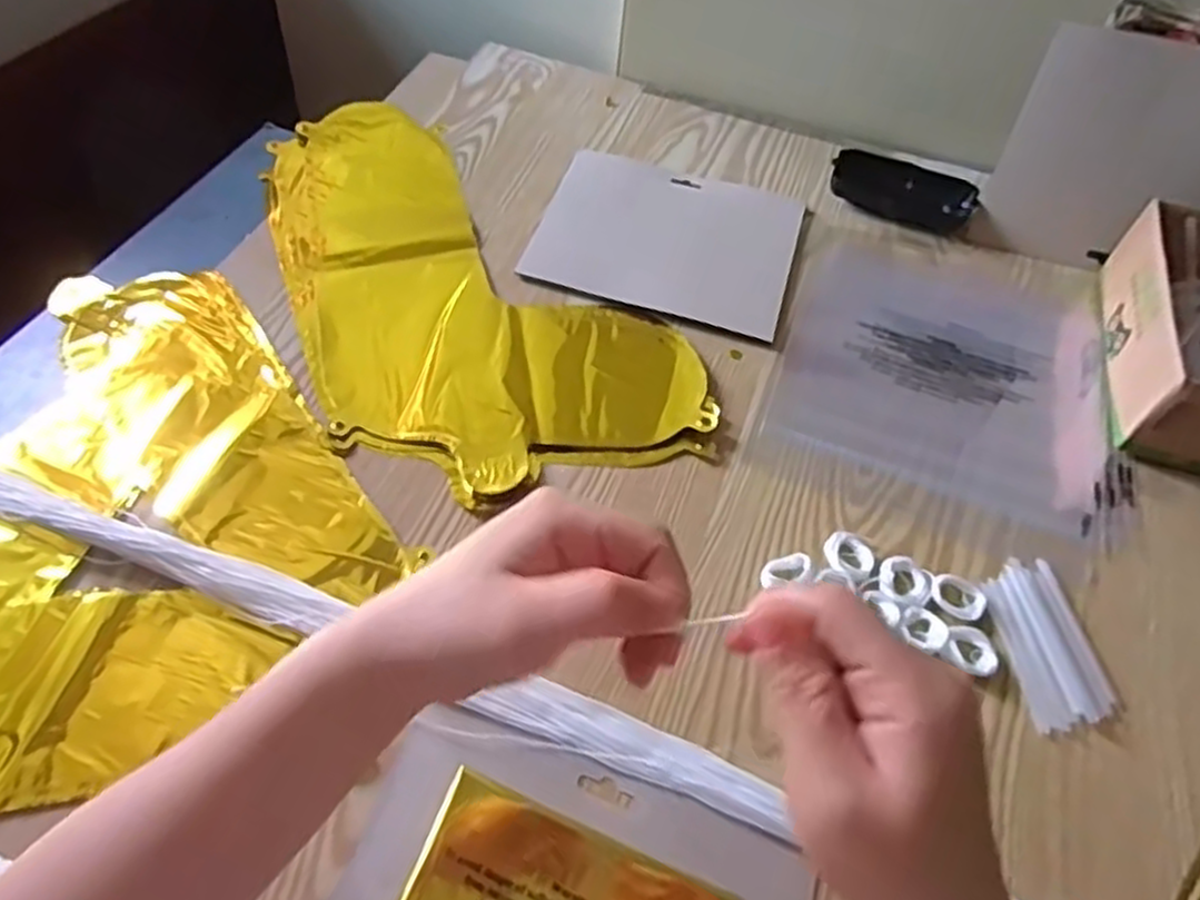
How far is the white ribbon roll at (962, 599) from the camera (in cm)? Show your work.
Edge pixels: (930, 589), (986, 610)
Actual size: about 3.2 cm
Apparent size = sqrt((986 - 930)^2 + (610 - 589)^2) = 60 px
Focal length: about 830 px
Depth = focal length * actual size / apparent size = 830 * 3.2 / 60 = 44.3 cm
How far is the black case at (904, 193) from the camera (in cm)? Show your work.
Edge pixels: (831, 170), (973, 215)
Actual size: about 12.1 cm
Apparent size = sqrt((973 - 831)^2 + (215 - 170)^2) = 149 px
Depth = focal length * actual size / apparent size = 830 * 12.1 / 149 = 67.4 cm
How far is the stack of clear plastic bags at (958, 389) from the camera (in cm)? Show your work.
Edge pixels: (788, 328), (1108, 436)
Actual size: about 23.3 cm
Apparent size = sqrt((1108 - 788)^2 + (436 - 328)^2) = 338 px
Depth = focal length * actual size / apparent size = 830 * 23.3 / 338 = 57.2 cm
